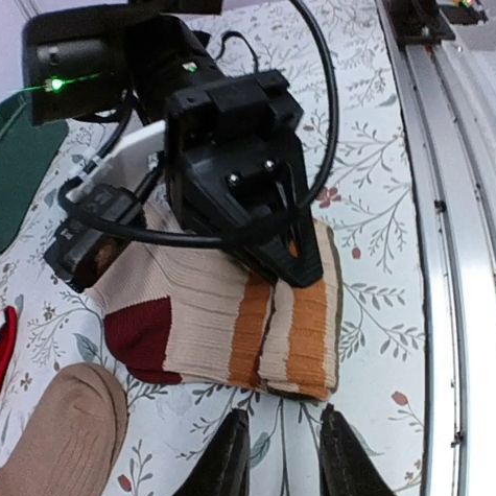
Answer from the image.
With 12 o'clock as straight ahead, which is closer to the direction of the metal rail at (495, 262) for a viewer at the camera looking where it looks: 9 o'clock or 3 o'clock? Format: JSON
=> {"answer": "3 o'clock"}
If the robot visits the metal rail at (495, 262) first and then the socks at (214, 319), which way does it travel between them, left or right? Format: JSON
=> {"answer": "left"}
